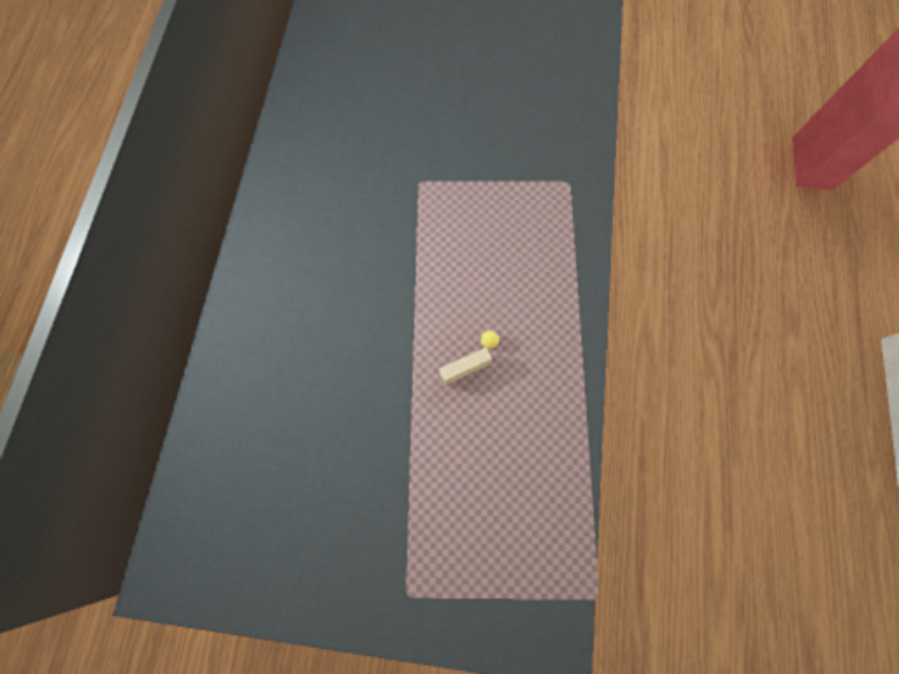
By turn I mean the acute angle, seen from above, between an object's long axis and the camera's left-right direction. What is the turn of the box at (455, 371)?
around 25°

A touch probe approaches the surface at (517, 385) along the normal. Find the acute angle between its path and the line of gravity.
around 0°

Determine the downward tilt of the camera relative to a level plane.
around 73°

